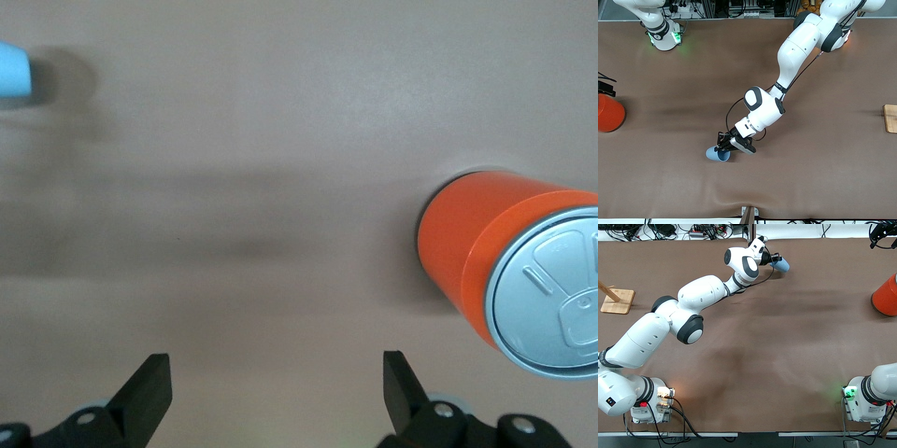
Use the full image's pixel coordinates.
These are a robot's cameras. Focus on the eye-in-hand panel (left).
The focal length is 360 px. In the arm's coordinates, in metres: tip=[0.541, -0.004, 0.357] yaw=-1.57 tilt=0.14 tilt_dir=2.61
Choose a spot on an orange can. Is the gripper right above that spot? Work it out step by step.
Orange can: pixel (504, 271)
Going straight down, the gripper lands at: (309, 207)
Offset right in the image ≈ 0.179 m
Offset up in the image ≈ -0.018 m
Image right, in the arm's axes = (cos(yaw), sin(yaw)) = (cos(-1.57), sin(-1.57)) = (0.001, -1.000)
Image up, in the arm's axes = (-sin(yaw), cos(yaw)) = (1.000, 0.001)
Move = offset right * image right + offset up * image up = 0.179 * (0.001, -1.000) + (-0.018) * (1.000, 0.001) = (-0.018, -0.179) m
New position = tip + move = (0.541, -0.004) + (-0.018, -0.179) = (0.523, -0.183) m
Distance to move = sqrt((-0.018)^2 + (-0.179)^2) = 0.180 m
Lined up (within 0.02 m)? 0.180 >= 0.02, so no
